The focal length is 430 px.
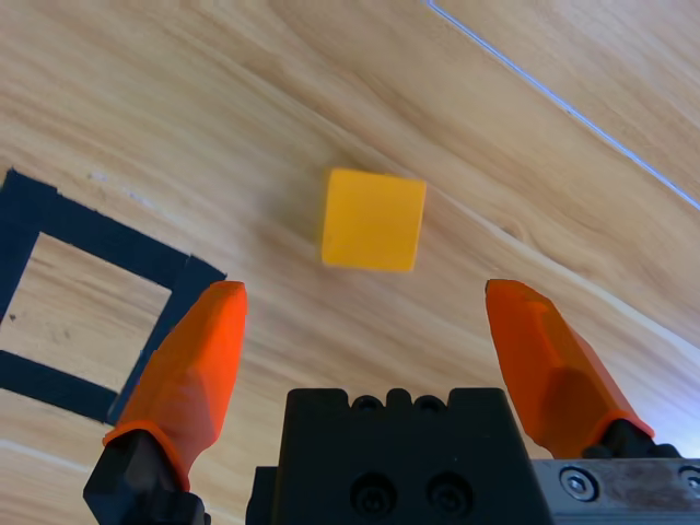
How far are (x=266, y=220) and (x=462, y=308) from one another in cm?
11.3

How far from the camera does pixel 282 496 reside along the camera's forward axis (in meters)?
0.064

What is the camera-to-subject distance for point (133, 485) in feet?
0.254

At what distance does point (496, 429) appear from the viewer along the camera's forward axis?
0.074 m

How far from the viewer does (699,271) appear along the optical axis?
246mm

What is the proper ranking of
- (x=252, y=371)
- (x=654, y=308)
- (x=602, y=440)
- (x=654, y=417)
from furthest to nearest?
(x=654, y=417)
(x=654, y=308)
(x=252, y=371)
(x=602, y=440)

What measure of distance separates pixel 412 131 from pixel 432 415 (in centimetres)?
15.7

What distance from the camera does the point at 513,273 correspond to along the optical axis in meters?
0.231

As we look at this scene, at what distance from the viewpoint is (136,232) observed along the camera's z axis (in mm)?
199

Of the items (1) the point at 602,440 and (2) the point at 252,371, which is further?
(2) the point at 252,371

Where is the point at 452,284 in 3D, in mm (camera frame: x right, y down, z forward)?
(54, 7, 228)

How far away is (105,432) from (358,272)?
15.7 centimetres

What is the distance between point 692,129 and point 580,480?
0.755 ft

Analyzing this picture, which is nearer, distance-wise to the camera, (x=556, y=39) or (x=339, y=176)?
(x=339, y=176)

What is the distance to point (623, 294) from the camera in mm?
244

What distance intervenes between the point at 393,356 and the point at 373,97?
0.434ft

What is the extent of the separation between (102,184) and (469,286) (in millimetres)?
186

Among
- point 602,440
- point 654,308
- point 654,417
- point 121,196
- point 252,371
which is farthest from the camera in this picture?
point 654,417

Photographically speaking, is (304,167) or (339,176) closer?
(339,176)

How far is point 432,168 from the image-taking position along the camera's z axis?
8.26 inches

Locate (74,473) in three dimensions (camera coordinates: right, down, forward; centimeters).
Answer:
(-14.7, 10.8, 22.7)

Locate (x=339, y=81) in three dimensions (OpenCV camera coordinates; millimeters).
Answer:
(-5, -86, 194)

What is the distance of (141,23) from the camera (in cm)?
17.7
